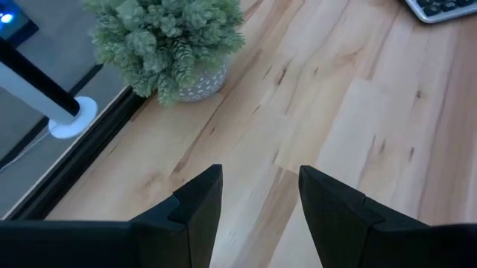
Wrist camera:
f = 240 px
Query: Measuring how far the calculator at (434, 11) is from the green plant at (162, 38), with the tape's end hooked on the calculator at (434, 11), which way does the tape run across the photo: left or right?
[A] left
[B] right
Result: A
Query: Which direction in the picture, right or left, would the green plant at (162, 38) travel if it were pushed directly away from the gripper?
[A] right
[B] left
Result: B
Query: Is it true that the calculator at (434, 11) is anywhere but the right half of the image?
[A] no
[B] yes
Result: A
